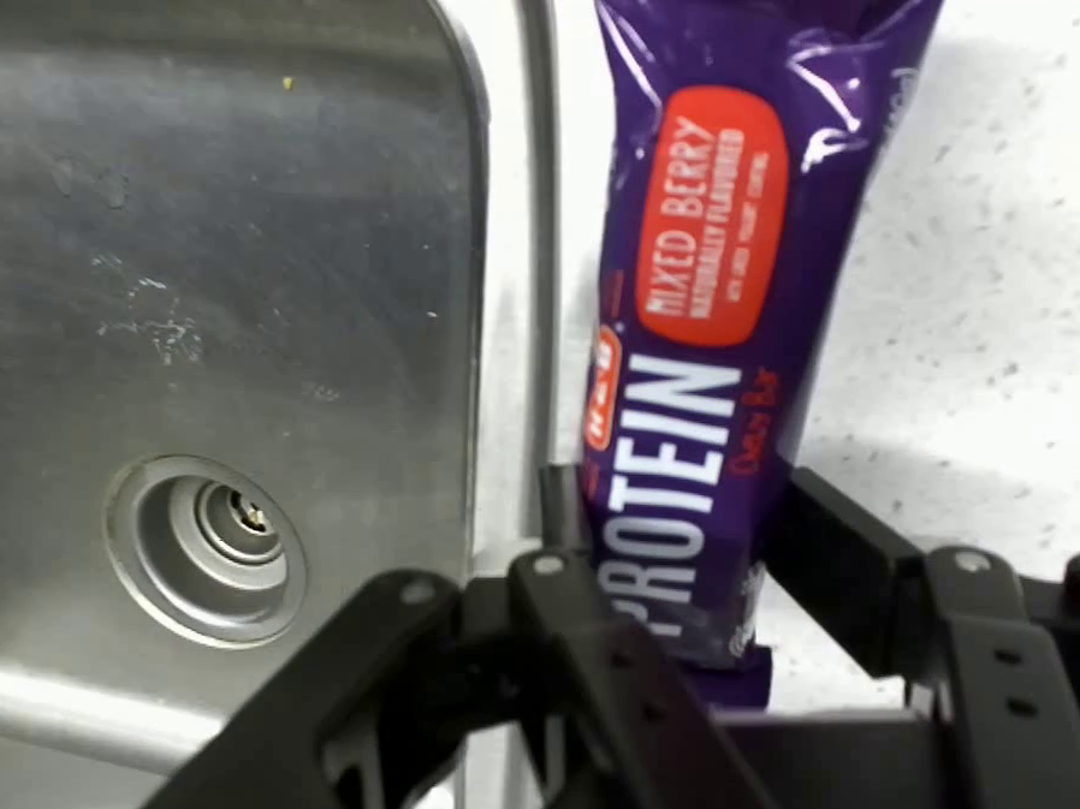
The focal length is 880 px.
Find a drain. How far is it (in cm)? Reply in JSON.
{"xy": [206, 554], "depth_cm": 48.7}
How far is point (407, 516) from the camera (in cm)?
41.1
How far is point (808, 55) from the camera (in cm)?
11.2
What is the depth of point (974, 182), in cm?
18.4
